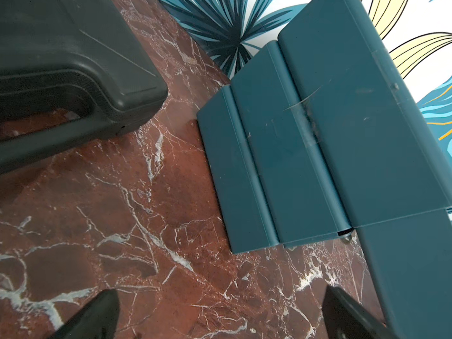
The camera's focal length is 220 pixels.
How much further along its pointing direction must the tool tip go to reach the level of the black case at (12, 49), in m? Around 0.094 m forward.
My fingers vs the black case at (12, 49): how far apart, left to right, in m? About 0.133 m left.
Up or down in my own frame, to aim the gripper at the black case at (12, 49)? The gripper should go up.
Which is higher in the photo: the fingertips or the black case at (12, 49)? In the photo, the black case at (12, 49) appears higher than the fingertips.
